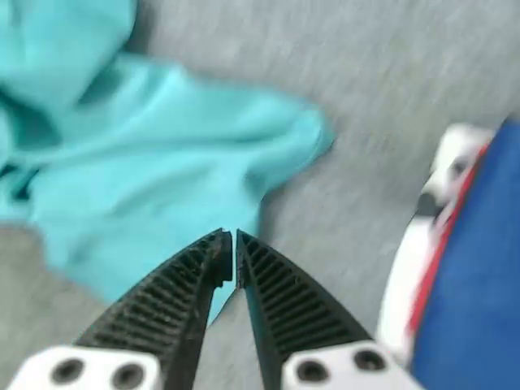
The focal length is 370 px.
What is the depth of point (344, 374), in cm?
7.3
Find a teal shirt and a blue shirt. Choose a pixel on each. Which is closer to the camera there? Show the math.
Teal shirt: at (163, 155), depth ≈ 22.1 cm
Blue shirt: at (479, 269), depth ≈ 16.8 cm
Compare the depths: 16.8 < 22.1
Closer to the camera: blue shirt
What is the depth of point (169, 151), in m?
0.22
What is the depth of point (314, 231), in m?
0.23
